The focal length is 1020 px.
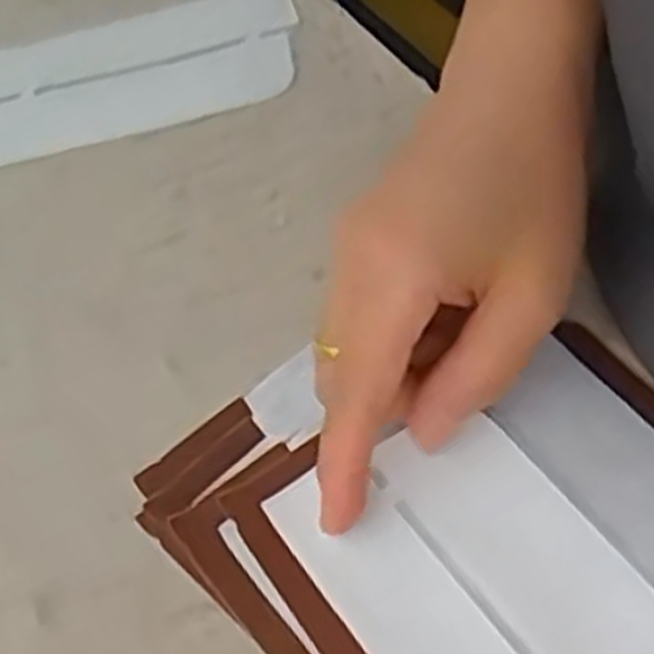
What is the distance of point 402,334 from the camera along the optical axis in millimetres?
269

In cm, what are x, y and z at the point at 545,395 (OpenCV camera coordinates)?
(6.4, 2.0, 30.7)

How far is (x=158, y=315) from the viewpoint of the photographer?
1.125 ft

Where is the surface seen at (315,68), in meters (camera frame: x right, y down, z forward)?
(-0.005, -0.104, 0.403)

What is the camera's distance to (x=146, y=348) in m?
0.34

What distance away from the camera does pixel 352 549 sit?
290 mm

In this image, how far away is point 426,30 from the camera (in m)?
1.59

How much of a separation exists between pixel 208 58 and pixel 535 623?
10.21 inches

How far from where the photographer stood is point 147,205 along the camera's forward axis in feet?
1.22

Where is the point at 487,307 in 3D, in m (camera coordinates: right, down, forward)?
(0.043, -0.006, 0.280)

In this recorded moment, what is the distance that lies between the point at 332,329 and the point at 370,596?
73mm

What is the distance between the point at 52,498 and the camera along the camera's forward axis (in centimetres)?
31.2

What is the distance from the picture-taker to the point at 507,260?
0.899ft

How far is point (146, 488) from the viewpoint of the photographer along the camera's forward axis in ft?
1.01
